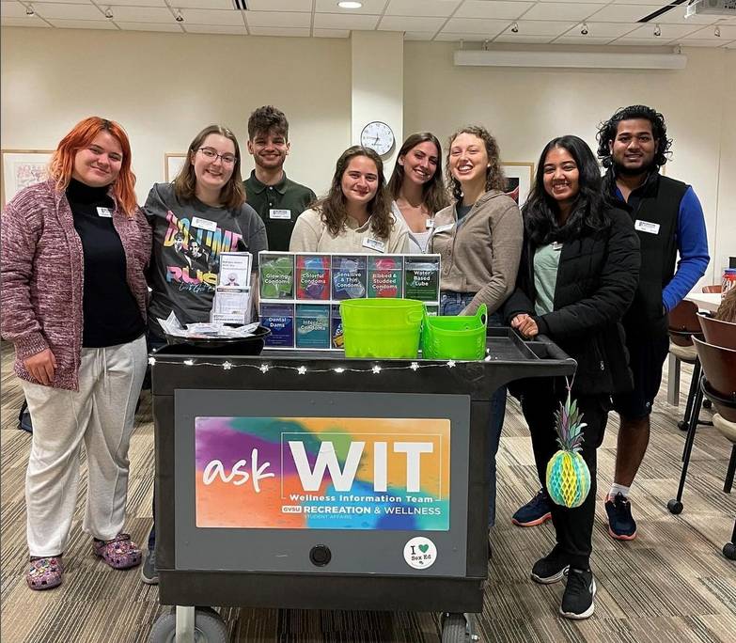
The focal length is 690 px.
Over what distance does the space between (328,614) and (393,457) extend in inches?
32.8

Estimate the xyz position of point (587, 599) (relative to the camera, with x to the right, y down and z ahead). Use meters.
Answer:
(0.72, 0.91, 2.26)

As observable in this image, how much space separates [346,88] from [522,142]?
1860 millimetres

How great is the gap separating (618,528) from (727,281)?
2.16 meters

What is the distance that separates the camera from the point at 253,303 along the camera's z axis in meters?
2.29

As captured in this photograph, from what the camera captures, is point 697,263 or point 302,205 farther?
point 302,205

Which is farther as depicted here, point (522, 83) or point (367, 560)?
point (522, 83)

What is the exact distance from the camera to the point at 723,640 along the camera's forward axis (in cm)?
214

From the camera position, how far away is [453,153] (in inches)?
101

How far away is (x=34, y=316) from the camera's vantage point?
2221mm

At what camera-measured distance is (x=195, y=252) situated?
244 cm

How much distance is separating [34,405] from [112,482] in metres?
0.42

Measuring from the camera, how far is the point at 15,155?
6.55m

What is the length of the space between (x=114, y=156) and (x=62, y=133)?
4.91 metres

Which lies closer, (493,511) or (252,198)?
(493,511)

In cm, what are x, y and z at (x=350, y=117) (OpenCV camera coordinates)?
(-18, -202, 679)

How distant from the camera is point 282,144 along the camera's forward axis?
11.9 feet

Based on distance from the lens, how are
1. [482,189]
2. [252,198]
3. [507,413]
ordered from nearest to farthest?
[482,189]
[252,198]
[507,413]

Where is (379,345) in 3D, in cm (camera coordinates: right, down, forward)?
(3, 6, 179)

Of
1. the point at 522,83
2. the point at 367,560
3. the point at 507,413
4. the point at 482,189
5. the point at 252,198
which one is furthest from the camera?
the point at 522,83

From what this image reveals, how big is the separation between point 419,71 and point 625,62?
2.03 meters

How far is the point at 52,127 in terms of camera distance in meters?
6.55

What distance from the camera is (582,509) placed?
7.29 ft
